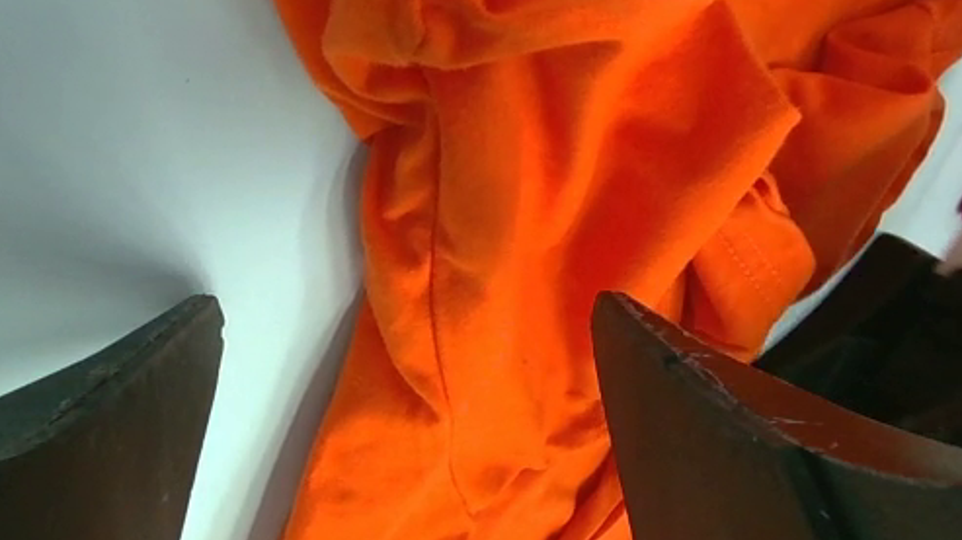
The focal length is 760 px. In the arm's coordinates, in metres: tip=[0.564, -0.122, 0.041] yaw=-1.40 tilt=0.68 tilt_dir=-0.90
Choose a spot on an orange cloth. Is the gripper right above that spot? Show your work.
Orange cloth: at (633, 18)
Where the gripper would land: (363, 273)
Gap right in the image ≈ 0.027 m
Gap up in the image ≈ 0.059 m
Image right, in the arm's axes = (cos(yaw), sin(yaw)) = (cos(-1.40), sin(-1.40)) = (0.170, -0.985)
Image up, in the arm's axes = (-sin(yaw), cos(yaw)) = (0.985, 0.170)
Move = gap right · image right + gap up · image up = 0.027 · (0.170, -0.985) + 0.059 · (0.985, 0.170) = (0.063, -0.017) m
New position = tip + move = (0.564, -0.122) + (0.063, -0.017) = (0.627, -0.139) m
Distance to move = √(0.063² + (-0.017)²) = 0.065 m
Lined up (within 0.02 m)? 0.065 ≥ 0.02, so no
